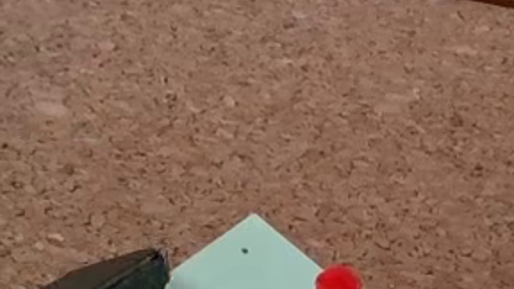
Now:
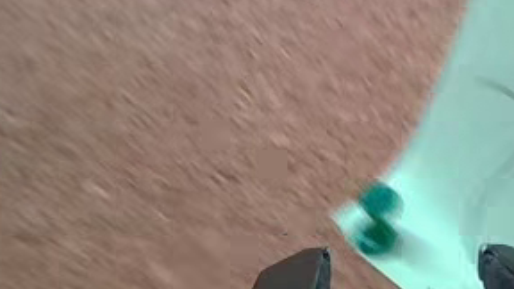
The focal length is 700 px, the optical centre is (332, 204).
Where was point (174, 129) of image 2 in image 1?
out of view
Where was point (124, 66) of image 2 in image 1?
out of view
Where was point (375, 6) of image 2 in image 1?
[19, 160]
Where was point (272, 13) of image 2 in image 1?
out of view
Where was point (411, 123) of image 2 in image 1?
out of view
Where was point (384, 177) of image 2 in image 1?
out of view
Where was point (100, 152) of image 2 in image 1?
out of view
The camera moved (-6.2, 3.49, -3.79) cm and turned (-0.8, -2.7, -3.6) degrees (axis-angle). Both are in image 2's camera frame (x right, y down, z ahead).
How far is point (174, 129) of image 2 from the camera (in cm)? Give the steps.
Match in image 1: out of view, so can't triangulate
Depth ≈ 14.0 cm
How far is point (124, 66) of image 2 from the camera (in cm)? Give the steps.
Match in image 1: out of view, so can't triangulate
Depth ≈ 15.0 cm
